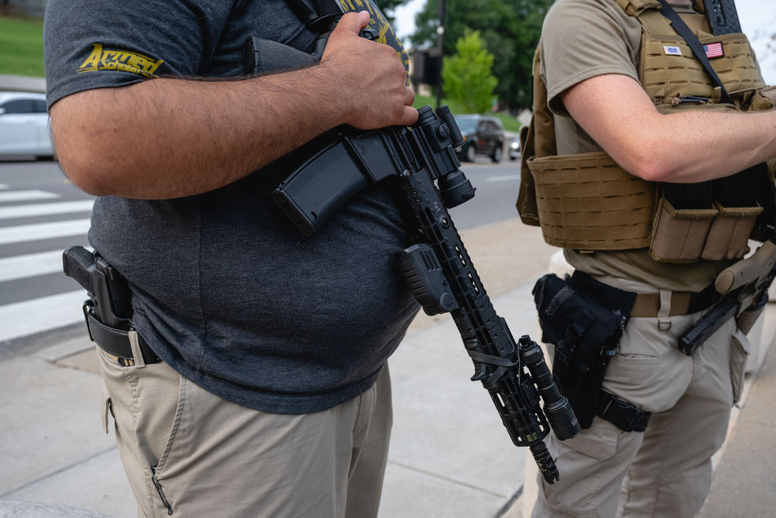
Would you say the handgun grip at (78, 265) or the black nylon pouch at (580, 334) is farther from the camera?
The black nylon pouch.

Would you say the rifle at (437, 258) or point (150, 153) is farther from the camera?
The rifle at (437, 258).

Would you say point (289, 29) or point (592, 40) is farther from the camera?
Point (592, 40).

